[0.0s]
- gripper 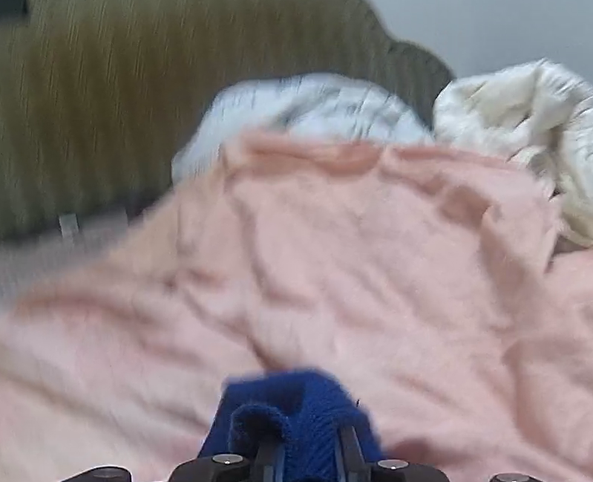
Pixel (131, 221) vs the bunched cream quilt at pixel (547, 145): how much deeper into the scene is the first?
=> Subtracting the depth of the bunched cream quilt at pixel (547, 145) from that of pixel (131, 221) gives 728 mm.
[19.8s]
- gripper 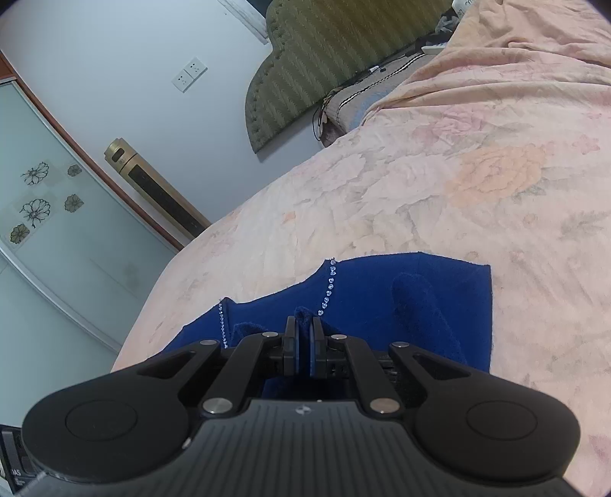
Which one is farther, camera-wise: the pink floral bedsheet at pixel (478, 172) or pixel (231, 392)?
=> Between the pink floral bedsheet at pixel (478, 172) and pixel (231, 392), the more distant from the lens is the pink floral bedsheet at pixel (478, 172).
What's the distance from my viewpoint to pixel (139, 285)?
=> Along the camera's viewing axis, pixel (139, 285) is 1182 mm out.
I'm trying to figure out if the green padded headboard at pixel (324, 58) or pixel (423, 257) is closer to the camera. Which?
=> Out of the green padded headboard at pixel (324, 58) and pixel (423, 257), closest to the camera is pixel (423, 257).
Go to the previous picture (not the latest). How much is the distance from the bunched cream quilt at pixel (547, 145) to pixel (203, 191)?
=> The distance from the bunched cream quilt at pixel (547, 145) to pixel (203, 191) is 356 mm.
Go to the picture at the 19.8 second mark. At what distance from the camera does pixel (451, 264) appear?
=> Pixel (451, 264) appears at a camera distance of 180 mm.
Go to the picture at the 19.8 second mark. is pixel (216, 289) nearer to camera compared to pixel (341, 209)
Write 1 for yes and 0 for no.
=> 0
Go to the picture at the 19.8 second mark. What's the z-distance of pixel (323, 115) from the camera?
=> The distance from the camera to pixel (323, 115) comes out to 1089 mm.
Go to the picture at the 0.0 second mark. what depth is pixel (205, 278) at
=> The range from the camera to pixel (205, 278) is 481 mm.
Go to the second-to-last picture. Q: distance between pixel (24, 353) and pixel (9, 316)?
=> Pixel (24, 353) and pixel (9, 316) are 124 mm apart.
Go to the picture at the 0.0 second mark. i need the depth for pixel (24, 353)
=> The camera is separated from pixel (24, 353) by 412 mm.
